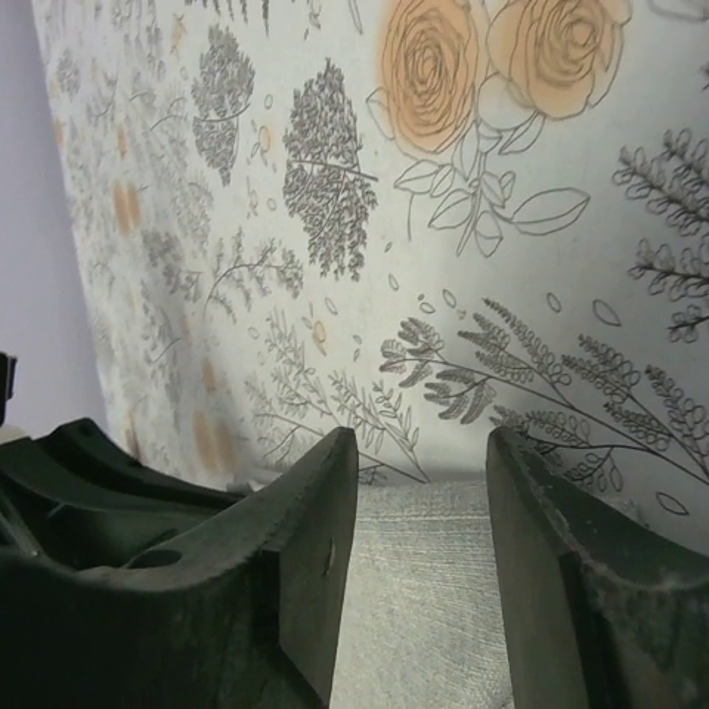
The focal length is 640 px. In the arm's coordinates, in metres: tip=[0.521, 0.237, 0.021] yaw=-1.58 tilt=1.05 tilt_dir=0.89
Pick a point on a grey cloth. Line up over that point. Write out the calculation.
Grey cloth: pixel (421, 650)
Going straight down, the gripper lands at: (476, 423)
Error right in the picture ≈ -0.018 m
Error up in the picture ≈ -0.080 m
Picture right, in the arm's axes = (cos(yaw), sin(yaw)) = (cos(-1.58), sin(-1.58)) = (-0.009, -1.000)
Picture up, in the arm's axes = (-sin(yaw), cos(yaw)) = (1.000, -0.009)
Move = error right × picture right + error up × picture up = -0.018 × (-0.009, -1.000) + (-0.080) × (1.000, -0.009) = (-0.080, 0.019) m
Goal = tip + move = (0.521, 0.237) + (-0.080, 0.019) = (0.441, 0.256) m
Length of the move = √((-0.080)² + 0.019²) = 0.082 m
Lined up before moving (within 0.02 m)? 0.082 ≥ 0.02, so no
